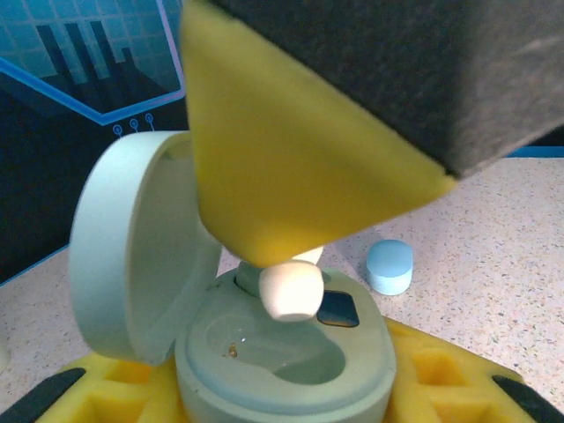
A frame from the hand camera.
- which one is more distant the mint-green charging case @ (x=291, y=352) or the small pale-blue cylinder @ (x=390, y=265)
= small pale-blue cylinder
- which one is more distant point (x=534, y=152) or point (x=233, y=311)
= point (x=534, y=152)
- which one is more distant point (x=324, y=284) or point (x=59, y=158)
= point (x=59, y=158)
